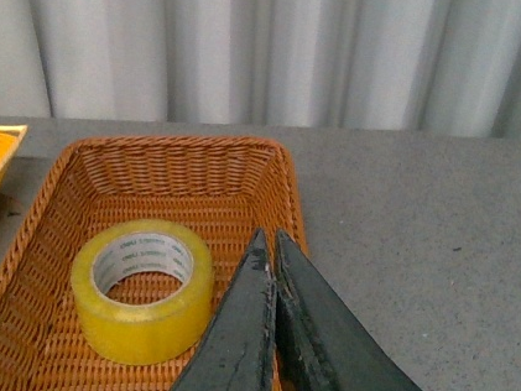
The true width of the tape seen at (x=131, y=334) is ten centimetres.
